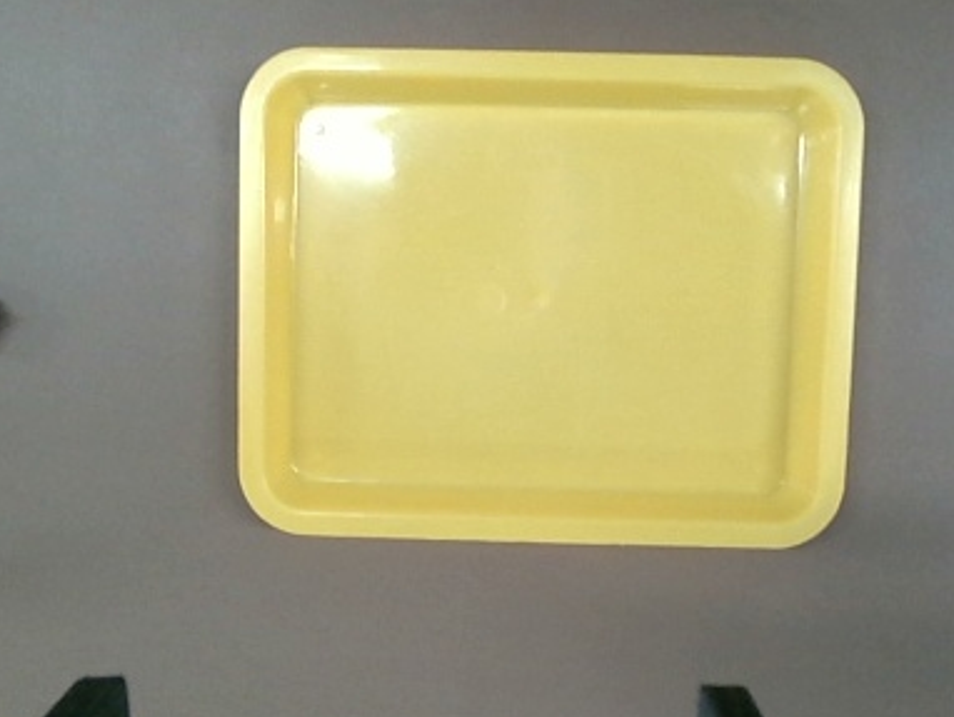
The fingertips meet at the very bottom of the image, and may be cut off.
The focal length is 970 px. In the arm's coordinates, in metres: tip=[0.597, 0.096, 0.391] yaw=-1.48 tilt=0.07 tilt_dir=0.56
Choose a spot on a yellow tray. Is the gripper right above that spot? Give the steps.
Yellow tray: at (548, 286)
Where the gripper would land: (484, 422)
Offset right in the image ≈ 0.038 m
Offset up in the image ≈ 0.079 m
Image right, in the arm's axes = (cos(yaw), sin(yaw)) = (cos(-1.48), sin(-1.48)) = (0.091, -0.996)
Image up, in the arm's axes = (-sin(yaw), cos(yaw)) = (0.996, 0.091)
Move = offset right × image right + offset up × image up = 0.038 × (0.091, -0.996) + 0.079 × (0.996, 0.091) = (0.082, -0.031) m
Goal = tip + move = (0.597, 0.096) + (0.082, -0.031) = (0.679, 0.065) m
Length of the move = √(0.082² + (-0.031)²) = 0.088 m
Lined up (within 0.02 m)? 0.088 ≥ 0.02, so no
